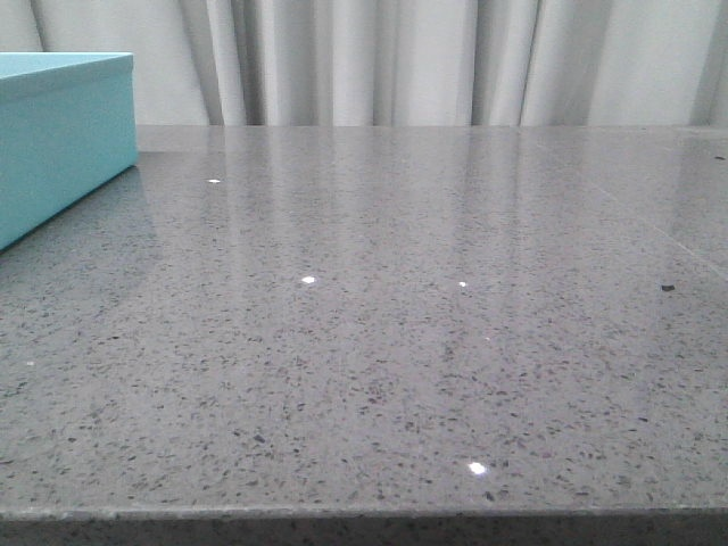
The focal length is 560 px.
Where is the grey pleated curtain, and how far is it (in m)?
(200, 63), 0.788 m
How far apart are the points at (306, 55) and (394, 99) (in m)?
0.14
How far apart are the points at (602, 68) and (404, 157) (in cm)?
30.3
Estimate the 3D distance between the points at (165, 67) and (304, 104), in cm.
18.8
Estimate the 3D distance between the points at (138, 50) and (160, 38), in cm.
3.4
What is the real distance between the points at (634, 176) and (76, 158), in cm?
71.5
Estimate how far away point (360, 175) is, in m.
0.78
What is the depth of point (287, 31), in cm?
73.1
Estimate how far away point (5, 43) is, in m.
0.70
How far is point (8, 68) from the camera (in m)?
0.53
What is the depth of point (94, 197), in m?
0.46
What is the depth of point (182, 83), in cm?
72.8
